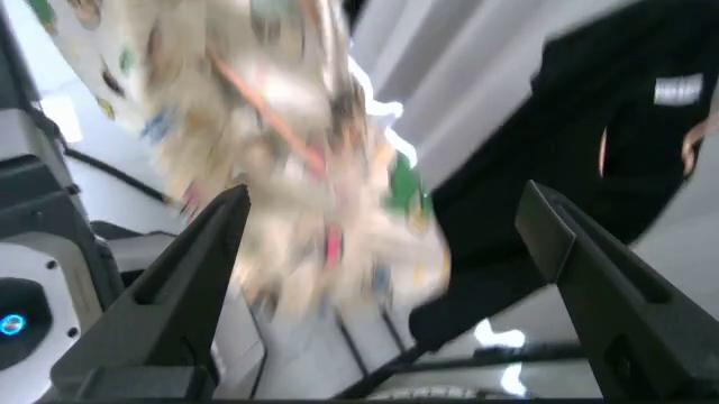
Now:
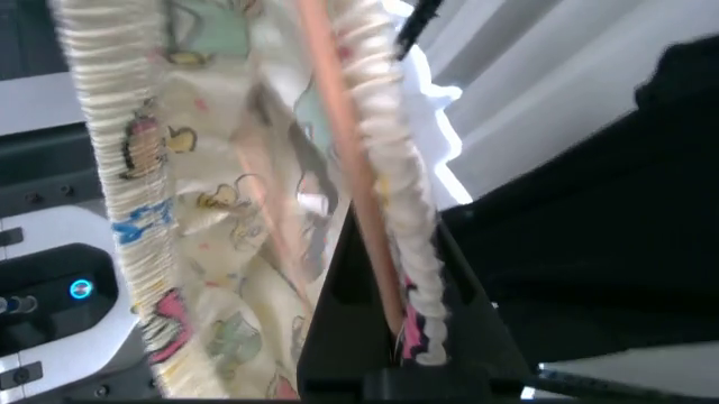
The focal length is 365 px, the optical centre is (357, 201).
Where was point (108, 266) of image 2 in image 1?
[42, 296]
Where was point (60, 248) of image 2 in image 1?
out of view
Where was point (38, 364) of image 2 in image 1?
out of view
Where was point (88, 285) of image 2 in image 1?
[20, 321]
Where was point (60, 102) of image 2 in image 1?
out of view
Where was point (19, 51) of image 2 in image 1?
out of view
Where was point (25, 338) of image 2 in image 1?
out of view
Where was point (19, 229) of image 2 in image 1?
out of view
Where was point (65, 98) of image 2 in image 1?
out of view
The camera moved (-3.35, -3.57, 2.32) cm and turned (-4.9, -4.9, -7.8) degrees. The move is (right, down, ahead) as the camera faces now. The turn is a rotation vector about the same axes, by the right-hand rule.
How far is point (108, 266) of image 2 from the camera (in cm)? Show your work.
In image 1: (42, 296)
Lens distortion: small
Corrected for the turn = (42, 296) rotated by (4.9, 4.9, 7.8) degrees = (89, 220)
Disparity in y = 220 − 266 = -46 px
Pixels from centre = 220 − 201 = 19 px
Depth = (focal length × move down − pixels from centre × move ahead) ÷ disparity = (365 × (-3.57) − 19 × 2.32) ÷ (-46) = (-1303.05 − 44.08) ÷ (-46) = -1347.13 ÷ (-46) = 29.3 cm
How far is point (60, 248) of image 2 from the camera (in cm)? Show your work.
In image 1: out of view, so can't triangulate
Depth by eye ≈ 29.3 cm
